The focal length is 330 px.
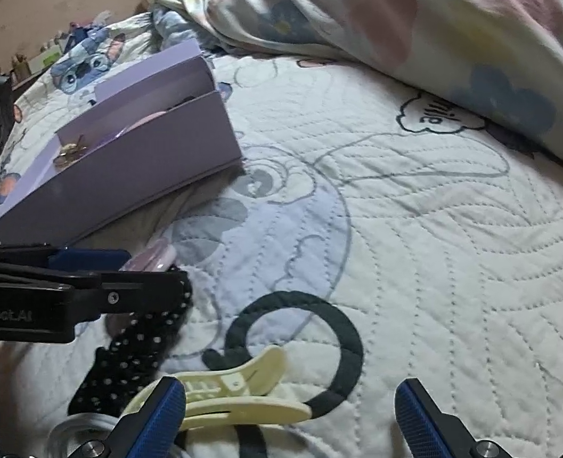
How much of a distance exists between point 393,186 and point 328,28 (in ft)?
1.001

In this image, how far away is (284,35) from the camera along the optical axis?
0.474 meters

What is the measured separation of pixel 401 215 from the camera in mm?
192

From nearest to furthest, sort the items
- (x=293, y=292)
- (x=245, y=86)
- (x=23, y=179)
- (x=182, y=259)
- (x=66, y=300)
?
(x=66, y=300) < (x=293, y=292) < (x=182, y=259) < (x=23, y=179) < (x=245, y=86)

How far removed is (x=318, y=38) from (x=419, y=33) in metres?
0.195

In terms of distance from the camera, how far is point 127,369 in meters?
0.131

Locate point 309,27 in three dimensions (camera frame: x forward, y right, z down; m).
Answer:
(0.434, 0.038, -0.311)

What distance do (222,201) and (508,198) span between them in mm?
196

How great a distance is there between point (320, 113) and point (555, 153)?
0.702 feet

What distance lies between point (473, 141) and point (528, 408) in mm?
208

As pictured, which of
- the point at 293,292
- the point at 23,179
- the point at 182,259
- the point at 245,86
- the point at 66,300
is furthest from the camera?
the point at 245,86

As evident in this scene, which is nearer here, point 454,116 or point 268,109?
point 454,116

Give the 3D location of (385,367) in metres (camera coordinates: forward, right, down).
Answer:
(0.125, 0.044, 0.057)

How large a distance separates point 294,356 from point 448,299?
80 millimetres

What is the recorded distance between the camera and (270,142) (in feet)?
0.888

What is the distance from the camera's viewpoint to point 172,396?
94 millimetres

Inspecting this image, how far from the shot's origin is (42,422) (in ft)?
0.387

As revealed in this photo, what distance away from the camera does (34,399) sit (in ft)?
0.422

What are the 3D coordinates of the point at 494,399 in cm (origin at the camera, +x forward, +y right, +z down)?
(10.2, 9.0, 6.6)

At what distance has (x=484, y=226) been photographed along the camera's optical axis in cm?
17.2

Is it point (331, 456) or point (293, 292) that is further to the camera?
point (293, 292)

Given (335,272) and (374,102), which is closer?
(335,272)

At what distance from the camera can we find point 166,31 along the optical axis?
2.398 feet
